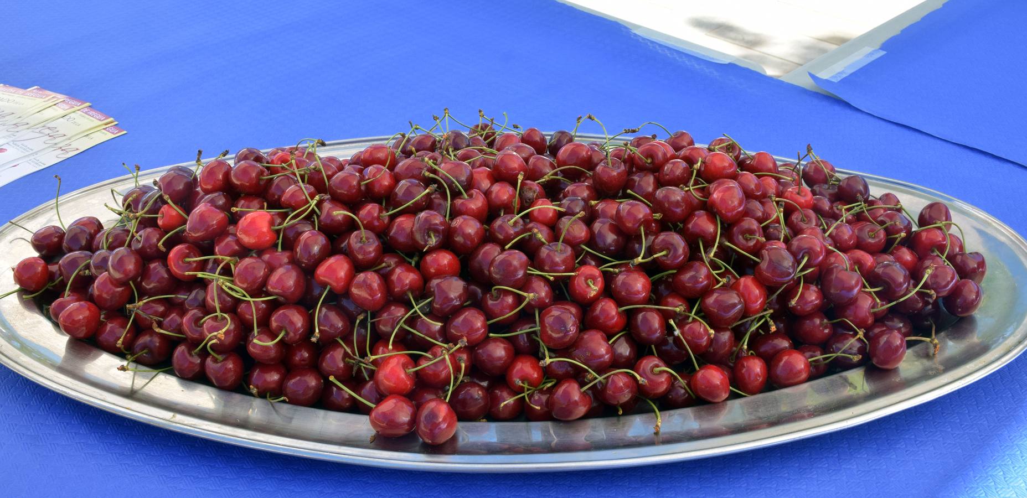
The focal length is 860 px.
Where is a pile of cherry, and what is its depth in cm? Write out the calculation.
Position in the image: (503, 273)
Endpoints: (14, 273), (985, 266)
Apparent size = sqrt((985 - 14)^2 + (273 - 266)^2) = 971 px
Real size: about 61.0 cm
Depth = focal length * real size / apparent size = 860 * 61.0 / 971 = 54.0 cm
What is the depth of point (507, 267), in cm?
50.8
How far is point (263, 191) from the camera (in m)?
0.588
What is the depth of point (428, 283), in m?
0.526
